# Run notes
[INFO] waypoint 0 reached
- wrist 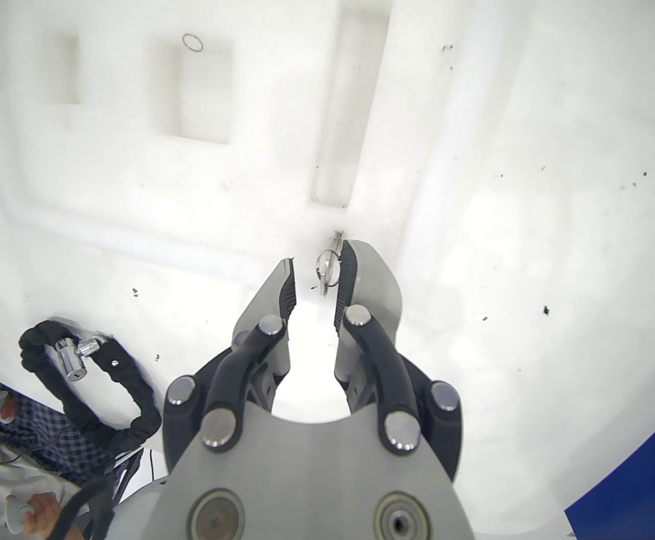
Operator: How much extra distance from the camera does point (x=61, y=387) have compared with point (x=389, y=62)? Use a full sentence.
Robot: Compared with point (x=389, y=62), point (x=61, y=387) is farther from the lens by 199 mm.
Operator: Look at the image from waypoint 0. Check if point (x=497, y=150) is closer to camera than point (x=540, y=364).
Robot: Yep.
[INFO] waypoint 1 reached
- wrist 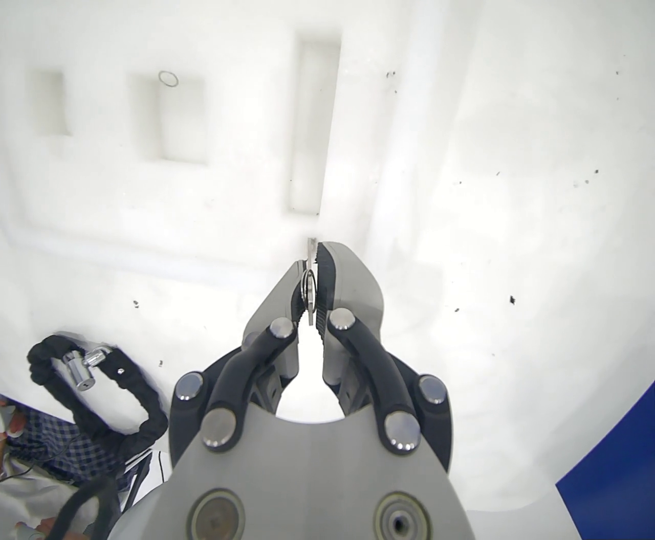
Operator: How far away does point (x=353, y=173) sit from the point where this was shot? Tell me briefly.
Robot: The depth at point (x=353, y=173) is 143 mm.
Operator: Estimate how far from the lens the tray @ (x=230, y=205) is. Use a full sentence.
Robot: The estimated depth of the tray @ (x=230, y=205) from the camera is 161 mm.
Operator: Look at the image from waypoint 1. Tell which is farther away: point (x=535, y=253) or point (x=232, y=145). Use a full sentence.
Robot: Of point (x=535, y=253) and point (x=232, y=145), the camera is farther from point (x=535, y=253).
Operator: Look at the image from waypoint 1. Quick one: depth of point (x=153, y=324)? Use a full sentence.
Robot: From where the picture was taken, point (x=153, y=324) is about 255 mm away.
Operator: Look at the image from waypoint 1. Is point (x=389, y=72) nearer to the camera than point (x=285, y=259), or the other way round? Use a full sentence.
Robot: Of point (x=285, y=259) and point (x=389, y=72), the camera is closer to point (x=389, y=72).
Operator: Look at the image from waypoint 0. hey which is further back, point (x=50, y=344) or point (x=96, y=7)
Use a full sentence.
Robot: As for point (x=50, y=344) and point (x=96, y=7), the farther away is point (x=50, y=344).
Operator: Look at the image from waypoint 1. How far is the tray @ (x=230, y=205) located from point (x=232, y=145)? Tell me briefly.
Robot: Going straight from the tray @ (x=230, y=205) to point (x=232, y=145) covers 37 mm.
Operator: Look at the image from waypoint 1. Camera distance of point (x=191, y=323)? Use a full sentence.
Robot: Seen from the camera, point (x=191, y=323) lies at a depth of 247 mm.
